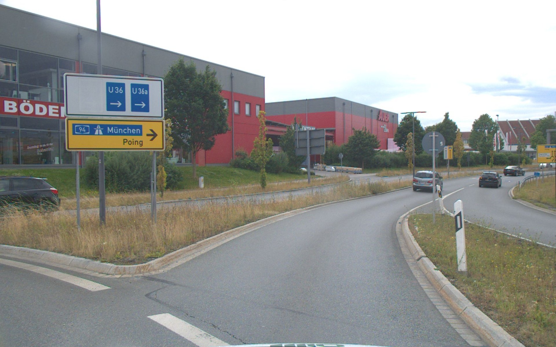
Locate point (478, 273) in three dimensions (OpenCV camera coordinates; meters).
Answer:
(2.96, 1.49, 7.08)

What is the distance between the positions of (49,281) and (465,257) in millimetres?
7020

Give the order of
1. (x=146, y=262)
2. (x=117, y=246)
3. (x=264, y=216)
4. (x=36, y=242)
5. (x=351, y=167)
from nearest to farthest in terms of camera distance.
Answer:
(x=146, y=262) < (x=117, y=246) < (x=36, y=242) < (x=264, y=216) < (x=351, y=167)

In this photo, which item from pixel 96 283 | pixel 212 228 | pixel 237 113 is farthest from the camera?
pixel 237 113

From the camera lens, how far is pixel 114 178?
30.3 metres

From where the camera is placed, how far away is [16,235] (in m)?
10.2

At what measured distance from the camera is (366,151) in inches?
2764

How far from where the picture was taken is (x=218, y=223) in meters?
12.6

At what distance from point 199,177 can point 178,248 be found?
3326 centimetres

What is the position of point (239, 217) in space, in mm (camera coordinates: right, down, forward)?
(-1361, 1403, 14642)

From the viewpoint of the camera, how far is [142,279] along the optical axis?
6865 mm

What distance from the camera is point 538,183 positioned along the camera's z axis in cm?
4613

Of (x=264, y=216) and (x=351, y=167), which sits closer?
(x=264, y=216)

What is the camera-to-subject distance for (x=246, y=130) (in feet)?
187

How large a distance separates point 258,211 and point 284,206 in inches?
162

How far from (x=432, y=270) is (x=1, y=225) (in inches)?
410

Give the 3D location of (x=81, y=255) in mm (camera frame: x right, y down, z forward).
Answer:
(-3539, 1425, 8236)

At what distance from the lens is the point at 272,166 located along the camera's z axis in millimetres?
52380

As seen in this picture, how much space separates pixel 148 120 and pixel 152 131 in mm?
249

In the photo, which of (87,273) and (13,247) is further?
(13,247)

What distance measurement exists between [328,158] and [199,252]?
6527cm

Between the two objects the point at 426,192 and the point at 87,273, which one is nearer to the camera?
the point at 87,273

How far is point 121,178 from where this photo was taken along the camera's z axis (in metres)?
30.5
